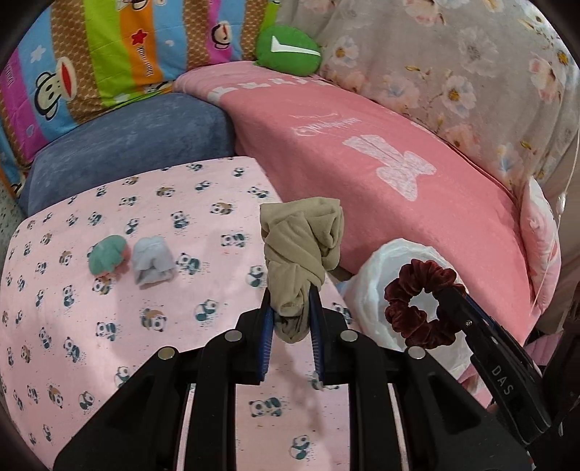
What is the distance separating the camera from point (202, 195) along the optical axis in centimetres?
36.6

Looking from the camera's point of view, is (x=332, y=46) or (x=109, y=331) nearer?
(x=109, y=331)

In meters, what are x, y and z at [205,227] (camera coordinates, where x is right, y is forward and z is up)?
(-0.131, 0.325, 0.012)

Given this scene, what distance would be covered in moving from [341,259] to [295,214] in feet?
1.38

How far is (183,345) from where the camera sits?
0.21m

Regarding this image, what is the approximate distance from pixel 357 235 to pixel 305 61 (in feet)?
3.28

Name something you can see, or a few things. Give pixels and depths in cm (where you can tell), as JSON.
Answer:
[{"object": "pink pillow", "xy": [539, 235]}, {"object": "panda-print table", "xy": [108, 326], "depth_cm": 19.7}, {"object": "knotted beige stocking", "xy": [300, 235], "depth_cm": 13.4}, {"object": "pink sofa seat", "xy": [380, 155], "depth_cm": 49.4}, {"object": "green rolled sock", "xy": [108, 253], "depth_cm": 22.3}, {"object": "blue cushion", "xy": [127, 145], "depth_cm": 45.7}]

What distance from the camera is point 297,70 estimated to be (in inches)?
36.47

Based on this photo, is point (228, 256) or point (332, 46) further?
point (332, 46)

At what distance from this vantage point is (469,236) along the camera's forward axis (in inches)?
15.44

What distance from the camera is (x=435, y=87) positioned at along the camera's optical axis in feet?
2.08

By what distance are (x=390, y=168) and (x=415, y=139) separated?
343mm

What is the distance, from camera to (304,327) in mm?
113

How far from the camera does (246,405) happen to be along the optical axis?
0.19 meters

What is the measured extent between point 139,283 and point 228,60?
109.7 centimetres

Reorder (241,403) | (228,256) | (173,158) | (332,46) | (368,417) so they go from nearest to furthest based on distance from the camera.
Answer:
(368,417)
(241,403)
(228,256)
(173,158)
(332,46)

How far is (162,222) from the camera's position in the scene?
0.31 metres

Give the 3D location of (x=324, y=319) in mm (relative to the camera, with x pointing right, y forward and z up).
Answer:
(15, 90, -36)
